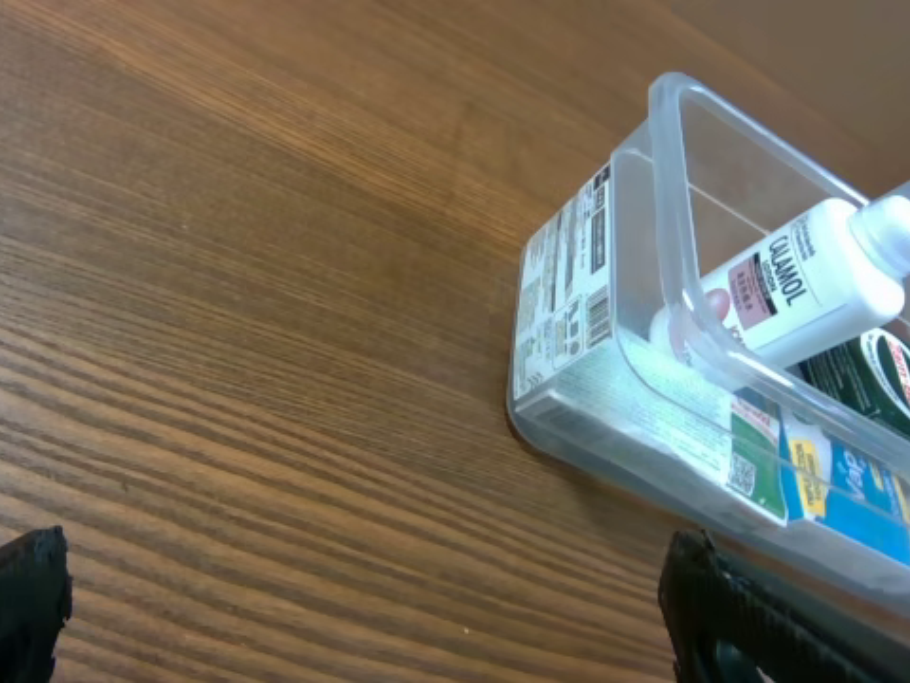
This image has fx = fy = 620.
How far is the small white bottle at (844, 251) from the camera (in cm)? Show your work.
Real size: about 5.2 cm
Opposite edges: (816, 205), (888, 321)
Size in pixels = sqrt((888 - 816)^2 + (321 - 205)^2) = 137 px
Distance = focal length * real size / size in pixels = 620 * 5.2 / 137 = 23.5 cm
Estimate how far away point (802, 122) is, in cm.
56.7
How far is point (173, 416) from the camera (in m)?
0.191
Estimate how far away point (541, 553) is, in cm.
22.8
